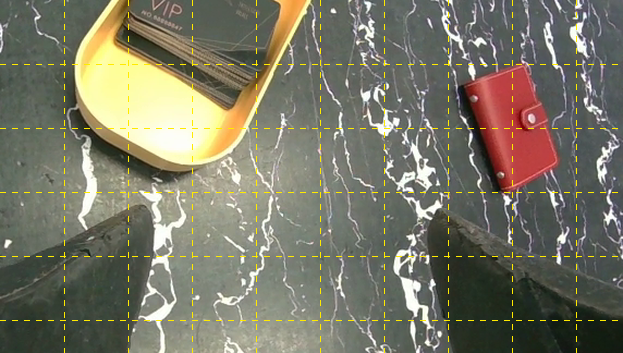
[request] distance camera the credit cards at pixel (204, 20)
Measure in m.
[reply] 0.289
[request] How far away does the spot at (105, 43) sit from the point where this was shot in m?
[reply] 0.282
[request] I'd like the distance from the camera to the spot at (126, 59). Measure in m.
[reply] 0.291
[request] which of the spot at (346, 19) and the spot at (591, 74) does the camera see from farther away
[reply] spot at (591, 74)
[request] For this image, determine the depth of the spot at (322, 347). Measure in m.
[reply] 0.332
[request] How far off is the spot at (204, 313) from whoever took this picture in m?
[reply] 0.298
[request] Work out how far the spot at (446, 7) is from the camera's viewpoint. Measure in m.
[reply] 0.441
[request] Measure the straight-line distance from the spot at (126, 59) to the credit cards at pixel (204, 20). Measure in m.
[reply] 0.055
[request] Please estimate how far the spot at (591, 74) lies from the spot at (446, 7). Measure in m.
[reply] 0.216
